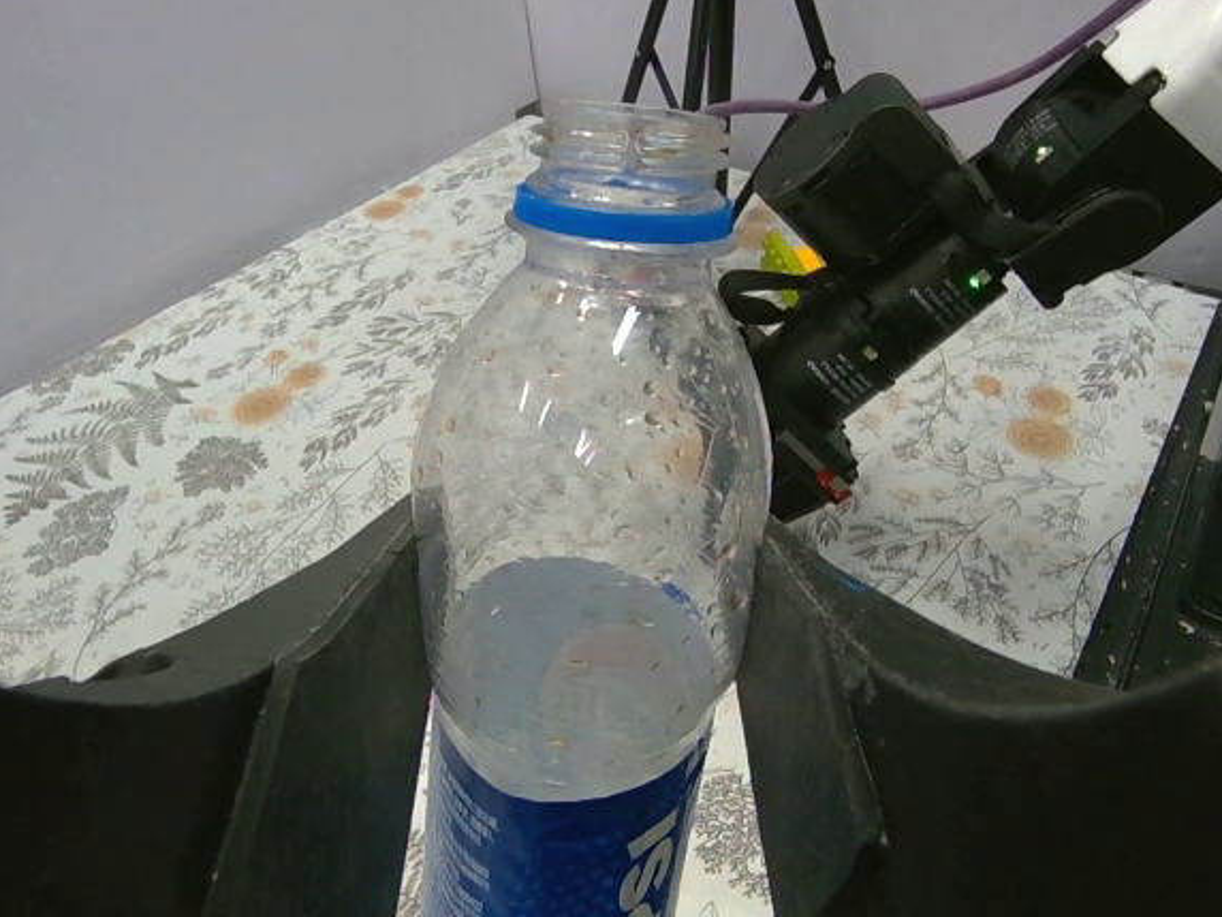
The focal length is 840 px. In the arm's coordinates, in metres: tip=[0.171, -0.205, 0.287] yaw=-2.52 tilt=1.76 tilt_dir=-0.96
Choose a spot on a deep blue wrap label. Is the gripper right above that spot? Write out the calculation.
Deep blue wrap label: at (505, 853)
Going straight down, the gripper lands at: (586, 513)
Offset right in the picture ≈ -0.013 m
Offset up in the picture ≈ -0.047 m
Picture right, in the arm's axes = (cos(yaw), sin(yaw)) = (cos(-2.52), sin(-2.52)) = (-0.813, -0.582)
Picture up, in the arm's axes = (-sin(yaw), cos(yaw)) = (0.582, -0.813)
Move = offset right * picture right + offset up * picture up = -0.013 * (-0.813, -0.582) + (-0.047) * (0.582, -0.813) = (-0.017, 0.046) m
New position = tip + move = (0.171, -0.205) + (-0.017, 0.046) = (0.154, -0.159) m
Distance to move = sqrt((-0.017)^2 + 0.046^2) = 0.049 m
Lined up (within 0.02 m)? 0.049 >= 0.02, so no
